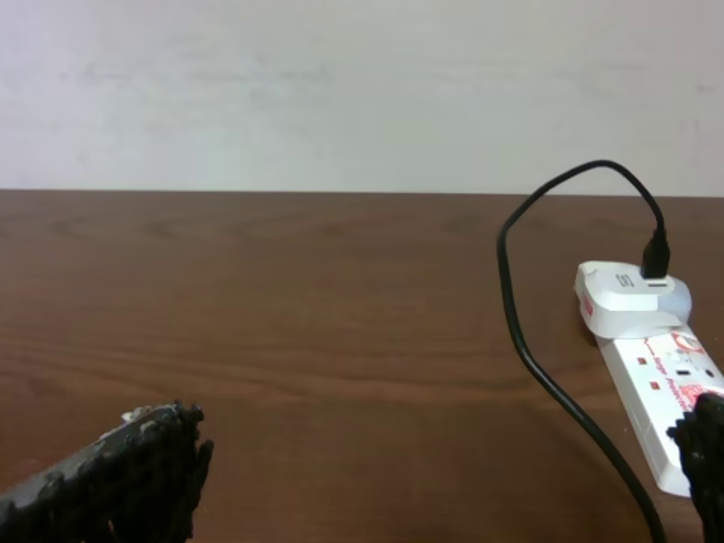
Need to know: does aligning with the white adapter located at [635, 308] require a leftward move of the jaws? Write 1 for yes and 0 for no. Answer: 0
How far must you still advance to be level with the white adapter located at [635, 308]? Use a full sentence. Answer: In the pointing direction, the distance still to close between the jaws and the white adapter located at [635, 308] is 217 mm.
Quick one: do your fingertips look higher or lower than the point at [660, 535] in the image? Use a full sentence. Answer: In the image, the fingertips appear higher than the point at [660, 535].
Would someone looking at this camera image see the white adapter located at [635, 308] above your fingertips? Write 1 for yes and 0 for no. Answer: 1.
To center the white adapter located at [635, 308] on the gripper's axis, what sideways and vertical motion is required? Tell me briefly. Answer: Go 138 mm to the right and 89 mm down.
